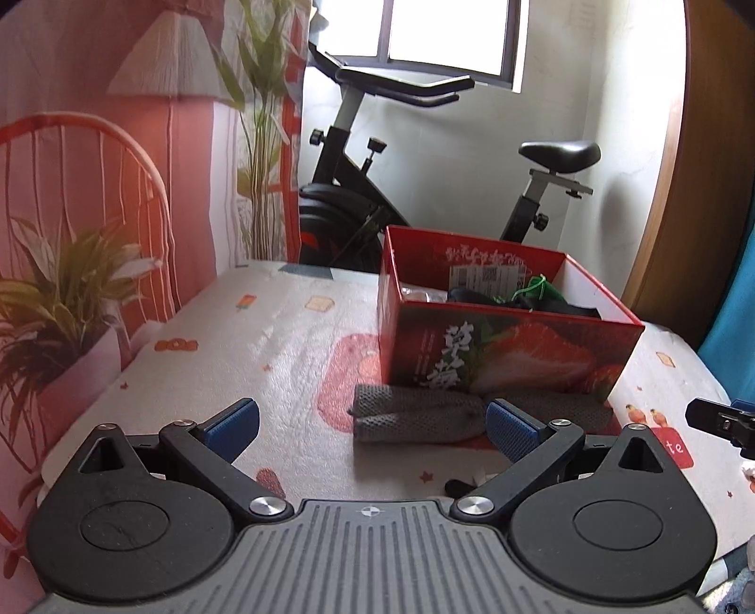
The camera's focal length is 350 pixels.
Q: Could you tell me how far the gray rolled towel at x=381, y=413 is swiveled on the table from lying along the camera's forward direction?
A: About 80°.
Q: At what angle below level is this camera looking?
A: About 29°.
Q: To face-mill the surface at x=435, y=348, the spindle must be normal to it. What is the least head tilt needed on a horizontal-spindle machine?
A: About 0°.
